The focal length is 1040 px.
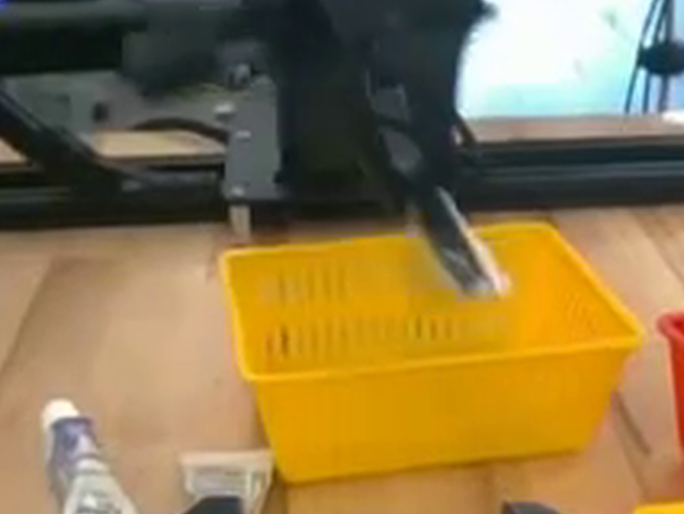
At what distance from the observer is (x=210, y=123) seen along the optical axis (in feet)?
2.69

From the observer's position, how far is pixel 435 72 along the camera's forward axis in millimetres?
386

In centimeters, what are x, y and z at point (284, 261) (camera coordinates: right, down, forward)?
(-2.6, 0.3, 47.2)

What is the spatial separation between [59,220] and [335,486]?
314 mm

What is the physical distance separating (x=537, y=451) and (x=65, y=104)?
2.209ft

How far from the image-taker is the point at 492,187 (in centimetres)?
64.8

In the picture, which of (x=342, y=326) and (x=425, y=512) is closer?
(x=425, y=512)

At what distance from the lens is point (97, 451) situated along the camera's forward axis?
0.40 metres

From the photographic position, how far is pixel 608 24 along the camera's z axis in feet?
12.11

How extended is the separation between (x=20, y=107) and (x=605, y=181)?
1.165 ft

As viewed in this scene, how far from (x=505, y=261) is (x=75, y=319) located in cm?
21.9

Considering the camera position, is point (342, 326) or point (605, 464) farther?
point (342, 326)

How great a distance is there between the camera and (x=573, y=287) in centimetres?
44.9

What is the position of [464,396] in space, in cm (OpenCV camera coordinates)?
(4.6, 5.3, 39.5)

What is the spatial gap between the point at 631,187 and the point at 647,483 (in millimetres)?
288

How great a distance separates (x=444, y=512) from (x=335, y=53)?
6.81 inches

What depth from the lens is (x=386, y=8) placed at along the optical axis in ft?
1.20

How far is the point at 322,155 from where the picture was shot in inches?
25.15

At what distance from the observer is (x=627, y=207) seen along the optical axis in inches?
25.62

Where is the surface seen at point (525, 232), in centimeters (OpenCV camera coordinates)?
(8.3, -1.0, 48.3)
